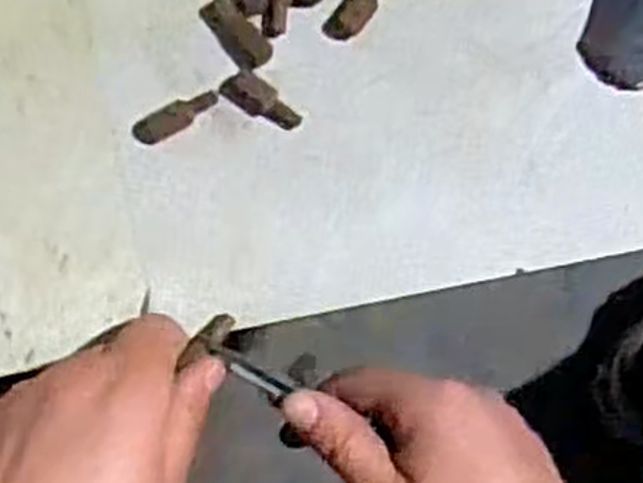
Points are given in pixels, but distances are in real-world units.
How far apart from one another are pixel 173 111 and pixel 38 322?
0.326 ft

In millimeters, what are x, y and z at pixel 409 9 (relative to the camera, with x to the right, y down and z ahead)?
(36, -90, 415)

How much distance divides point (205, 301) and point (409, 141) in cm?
10.4

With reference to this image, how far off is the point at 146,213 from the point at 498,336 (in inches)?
18.46

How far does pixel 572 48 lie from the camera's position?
41.0 centimetres

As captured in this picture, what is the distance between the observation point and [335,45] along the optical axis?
0.42 m

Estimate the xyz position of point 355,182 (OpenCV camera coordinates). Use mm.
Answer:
(14, -23, 418)

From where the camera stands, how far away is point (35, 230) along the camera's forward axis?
1.385ft

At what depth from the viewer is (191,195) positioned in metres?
0.42

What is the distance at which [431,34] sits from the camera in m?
0.41

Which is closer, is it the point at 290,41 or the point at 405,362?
the point at 290,41

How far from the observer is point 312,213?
41.8cm

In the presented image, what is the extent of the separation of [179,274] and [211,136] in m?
0.06

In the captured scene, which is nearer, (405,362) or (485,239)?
(485,239)

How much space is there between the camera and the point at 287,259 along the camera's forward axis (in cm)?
41.7

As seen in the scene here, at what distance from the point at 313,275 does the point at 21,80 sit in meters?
0.14

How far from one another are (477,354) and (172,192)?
0.46m

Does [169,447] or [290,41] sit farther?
[290,41]

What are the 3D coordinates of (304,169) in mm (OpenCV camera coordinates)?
(-6, -28, 418)

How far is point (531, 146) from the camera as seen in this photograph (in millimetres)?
407

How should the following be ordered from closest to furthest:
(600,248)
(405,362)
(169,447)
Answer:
(169,447) → (600,248) → (405,362)

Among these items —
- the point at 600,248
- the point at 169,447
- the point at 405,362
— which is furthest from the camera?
the point at 405,362

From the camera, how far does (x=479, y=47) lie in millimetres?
412
